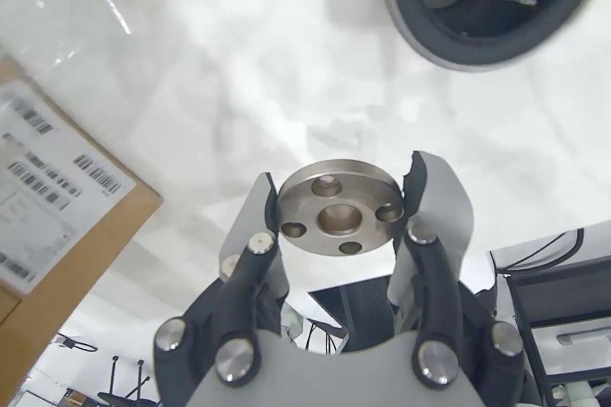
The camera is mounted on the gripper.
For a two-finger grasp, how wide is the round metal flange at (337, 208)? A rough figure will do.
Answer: around 5 centimeters
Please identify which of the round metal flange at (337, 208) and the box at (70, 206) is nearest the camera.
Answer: the round metal flange
